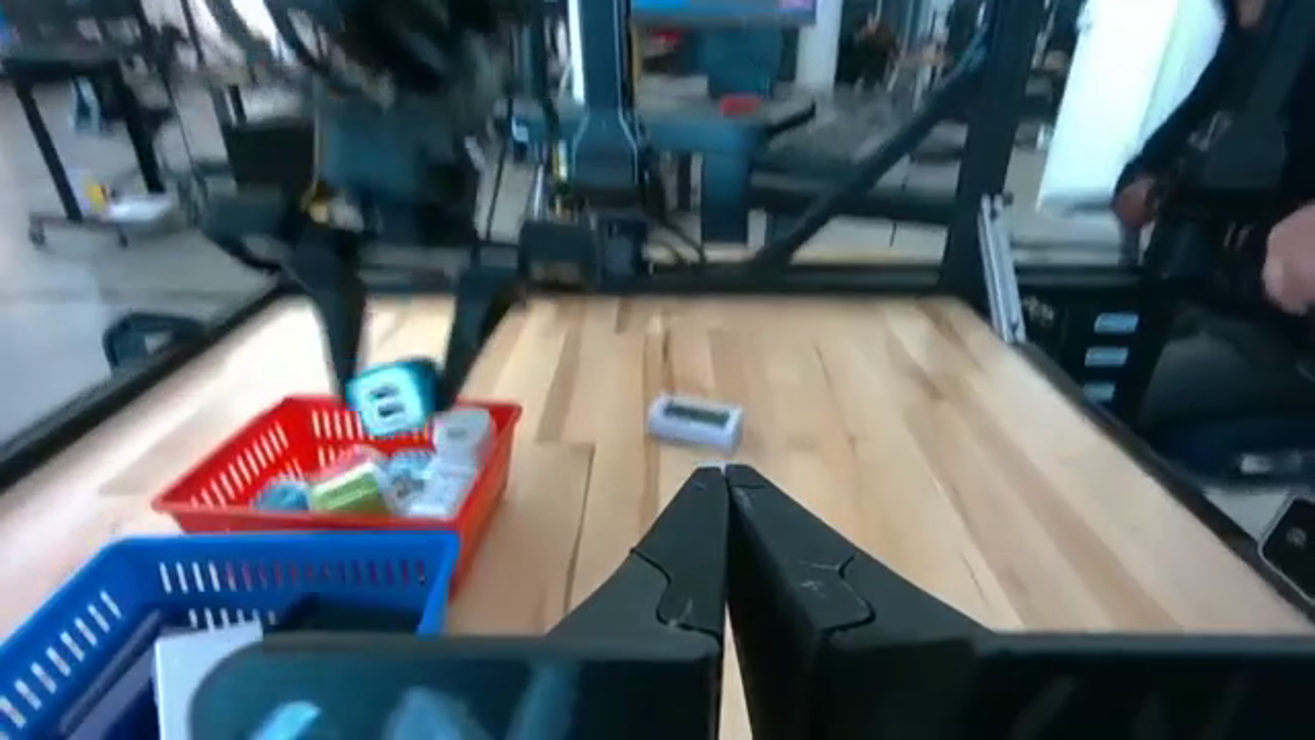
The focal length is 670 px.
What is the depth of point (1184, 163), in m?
0.662
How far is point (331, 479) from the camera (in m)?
0.336
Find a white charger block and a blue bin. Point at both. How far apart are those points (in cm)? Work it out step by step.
White charger block: at (695, 422), depth: about 46.1 cm
Blue bin: at (202, 578), depth: about 28.9 cm
Difference across the image: about 23.2 cm
Depth difference = 46.1 - 28.9 = 17.2 cm
Distance = sqrt(difference across the image^2 + depth difference^2) = sqrt(23.2^2 + 17.2^2) = 28.9 cm
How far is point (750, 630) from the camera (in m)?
0.084
